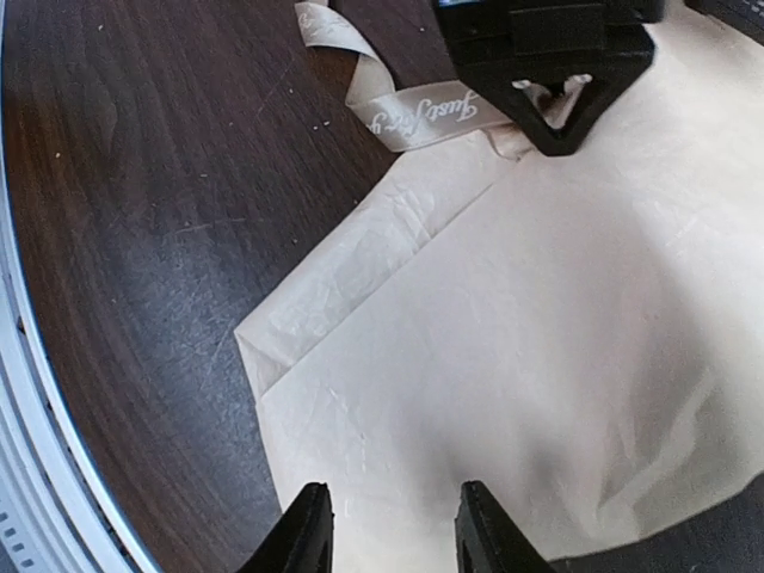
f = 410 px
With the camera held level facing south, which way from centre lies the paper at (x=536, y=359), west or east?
West.

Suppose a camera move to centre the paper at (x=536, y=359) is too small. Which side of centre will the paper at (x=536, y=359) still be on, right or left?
Right.

